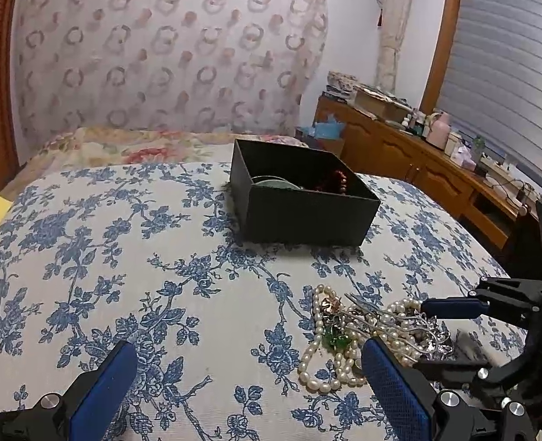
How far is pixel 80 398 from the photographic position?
5.5cm

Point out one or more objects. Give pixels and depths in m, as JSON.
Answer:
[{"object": "floral pillow", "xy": [142, 147], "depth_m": 1.138}, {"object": "wooden dresser", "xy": [423, 167], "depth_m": 1.406}]

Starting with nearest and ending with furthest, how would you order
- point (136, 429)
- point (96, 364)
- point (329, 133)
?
1. point (136, 429)
2. point (96, 364)
3. point (329, 133)

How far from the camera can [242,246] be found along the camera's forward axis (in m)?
0.24

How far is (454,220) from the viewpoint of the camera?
1.465 feet

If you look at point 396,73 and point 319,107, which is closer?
point 396,73

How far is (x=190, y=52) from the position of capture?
65.86 inches

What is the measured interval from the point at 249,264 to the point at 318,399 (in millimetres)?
121

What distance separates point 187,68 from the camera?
173.2 centimetres

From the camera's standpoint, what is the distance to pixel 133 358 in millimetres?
94

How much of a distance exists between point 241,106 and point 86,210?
2006 mm

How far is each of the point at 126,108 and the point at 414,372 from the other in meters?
2.14

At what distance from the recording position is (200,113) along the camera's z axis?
196.8cm

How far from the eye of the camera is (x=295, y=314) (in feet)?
0.63

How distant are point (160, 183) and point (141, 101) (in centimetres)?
181.4

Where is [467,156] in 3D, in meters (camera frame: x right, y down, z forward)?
(1.114, -0.405, 1.274)

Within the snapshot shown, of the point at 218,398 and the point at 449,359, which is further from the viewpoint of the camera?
the point at 449,359

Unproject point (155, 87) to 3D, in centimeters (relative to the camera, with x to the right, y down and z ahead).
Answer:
(-79.1, -97.8, 171.6)
